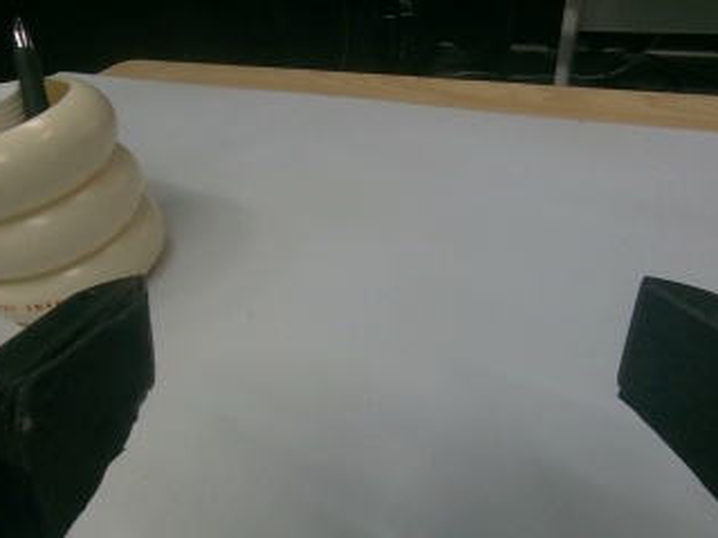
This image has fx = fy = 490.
<question>Which is closer to where the photo was taken from, the holder @ x=30, y=189 or the surface at x=656, y=140? Tell me briefly.</question>
<answer>The holder @ x=30, y=189.</answer>
<question>Which is closer to where the photo was taken from, the surface at x=463, y=70 or the surface at x=187, y=395? Tell me briefly.</question>
<answer>The surface at x=187, y=395.</answer>
<question>Which is closer to where the photo was taken from, the surface at x=48, y=323 or the surface at x=227, y=258? Tell me briefly.</question>
<answer>The surface at x=48, y=323.</answer>
<question>Which is closer to where the photo was taken from, the surface at x=198, y=247 or the surface at x=167, y=429? Tell me briefly.</question>
<answer>The surface at x=167, y=429.</answer>
